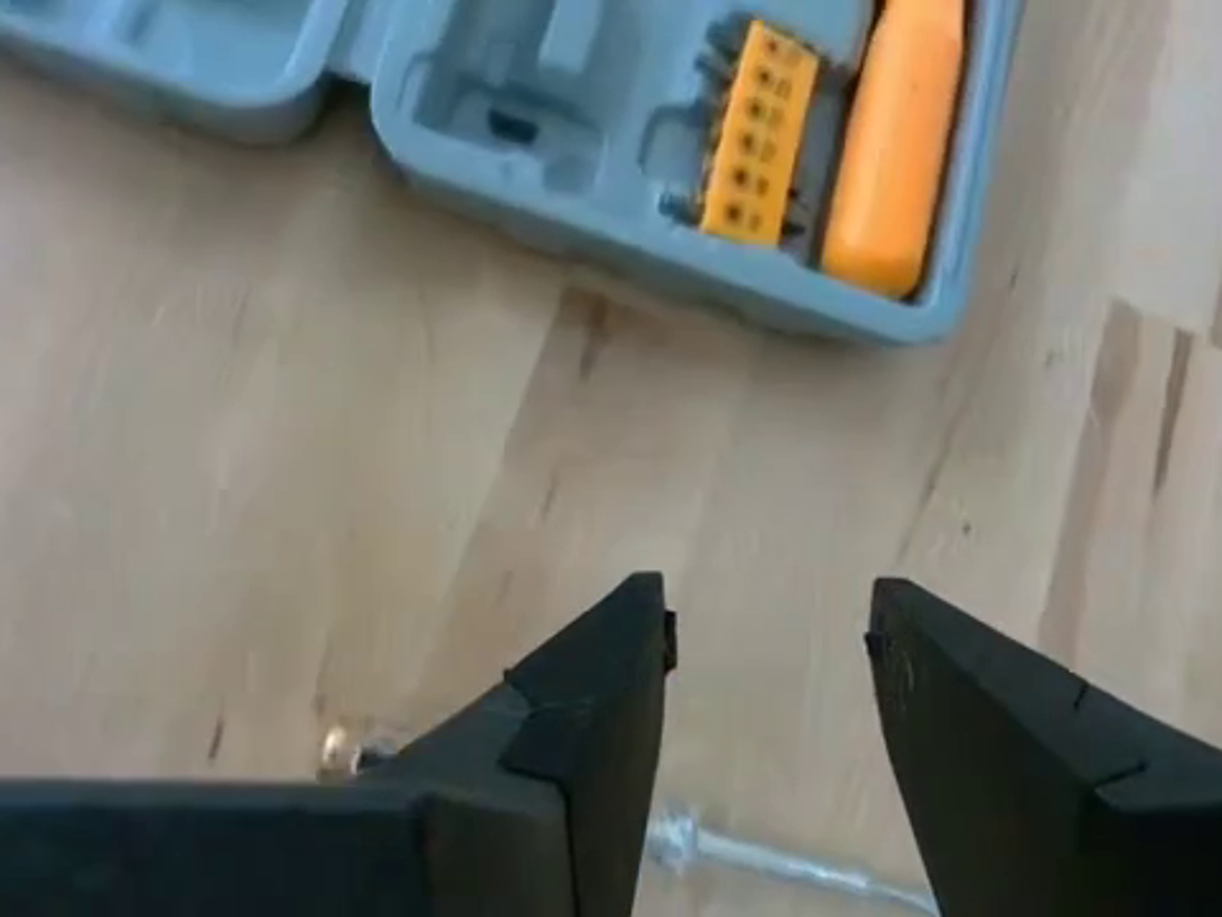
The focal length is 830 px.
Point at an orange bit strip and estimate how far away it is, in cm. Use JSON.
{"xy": [749, 128], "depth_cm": 16.7}
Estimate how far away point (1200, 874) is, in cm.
4.6
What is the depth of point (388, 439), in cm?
15.9
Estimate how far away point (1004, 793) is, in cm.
6.8
